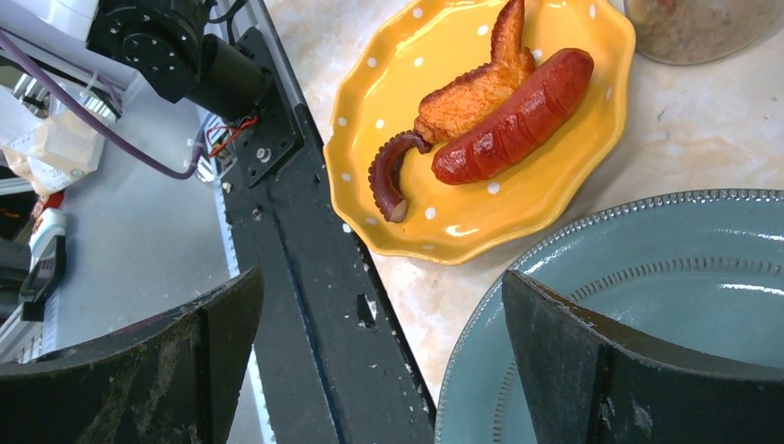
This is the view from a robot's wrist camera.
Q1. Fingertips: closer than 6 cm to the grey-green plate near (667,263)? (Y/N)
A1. N.

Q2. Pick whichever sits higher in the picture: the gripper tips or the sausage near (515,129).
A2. The sausage near (515,129).

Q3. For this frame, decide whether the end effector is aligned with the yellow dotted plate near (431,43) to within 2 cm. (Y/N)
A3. N.

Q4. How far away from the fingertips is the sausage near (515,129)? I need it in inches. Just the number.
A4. 4.2

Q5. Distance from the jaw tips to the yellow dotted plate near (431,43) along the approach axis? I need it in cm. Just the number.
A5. 19.7

